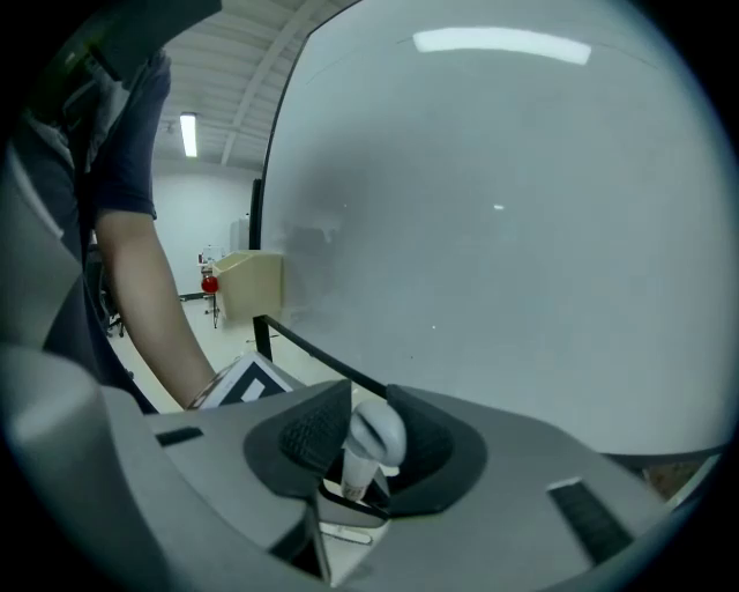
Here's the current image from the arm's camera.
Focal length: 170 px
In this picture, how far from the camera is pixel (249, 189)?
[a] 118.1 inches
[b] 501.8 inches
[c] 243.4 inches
a
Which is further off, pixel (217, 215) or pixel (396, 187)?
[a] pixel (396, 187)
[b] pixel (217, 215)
b
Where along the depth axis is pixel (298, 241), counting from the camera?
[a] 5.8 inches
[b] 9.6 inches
b
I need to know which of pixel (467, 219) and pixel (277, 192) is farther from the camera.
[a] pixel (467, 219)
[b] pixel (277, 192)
b
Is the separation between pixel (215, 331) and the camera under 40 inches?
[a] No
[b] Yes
a
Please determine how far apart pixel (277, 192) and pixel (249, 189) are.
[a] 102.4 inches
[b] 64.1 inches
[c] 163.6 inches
c
